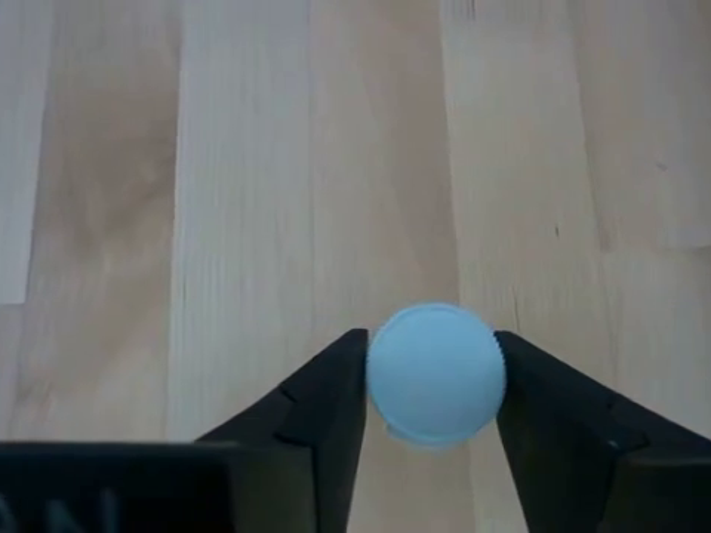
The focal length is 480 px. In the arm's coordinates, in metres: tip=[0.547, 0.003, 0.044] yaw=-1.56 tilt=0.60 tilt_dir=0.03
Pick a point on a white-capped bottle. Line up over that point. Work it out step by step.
White-capped bottle: pixel (437, 375)
Going straight down, the gripper lands at: (432, 355)
Error right in the image: about 0.000 m
Error up in the image: about -0.005 m
Image right, in the arm's axes = (cos(yaw), sin(yaw)) = (cos(-1.56), sin(-1.56)) = (0.011, -1.000)
Image up, in the arm's axes = (-sin(yaw), cos(yaw)) = (1.000, 0.011)
Move = error right * image right + error up * image up = 0.000 * (0.011, -1.000) + (-0.005) * (1.000, 0.011) = (-0.005, 0.000) m
Target = tip + move = (0.547, 0.003) + (-0.005, 0.000) = (0.542, 0.003) m
Length of the move = sqrt((-0.005)^2 + 0.000^2) = 0.005 m
Lined up to begin with (within 0.02 m)? 0.005 < 0.02, so yes
